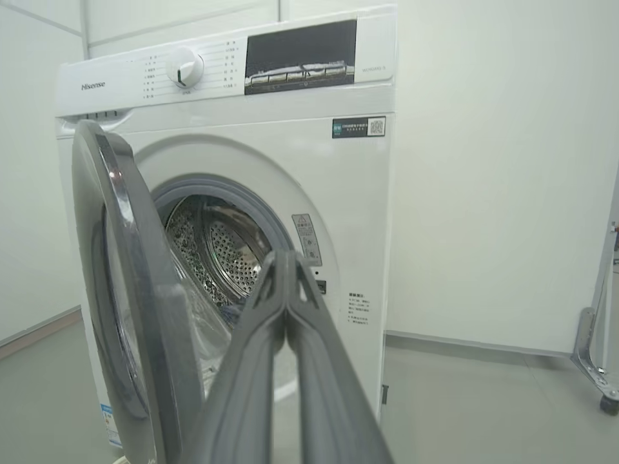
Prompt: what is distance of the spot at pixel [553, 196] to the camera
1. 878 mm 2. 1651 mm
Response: 1

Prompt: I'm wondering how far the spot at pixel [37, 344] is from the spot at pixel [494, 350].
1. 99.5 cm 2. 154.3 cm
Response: 2

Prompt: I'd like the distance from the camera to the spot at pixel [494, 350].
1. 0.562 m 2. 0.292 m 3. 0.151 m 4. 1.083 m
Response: 4

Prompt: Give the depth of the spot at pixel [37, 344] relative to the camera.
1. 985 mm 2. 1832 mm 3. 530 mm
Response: 1

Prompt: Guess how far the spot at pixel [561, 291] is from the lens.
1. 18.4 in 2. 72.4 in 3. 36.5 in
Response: 3

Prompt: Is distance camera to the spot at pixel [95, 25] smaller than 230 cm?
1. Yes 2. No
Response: 1

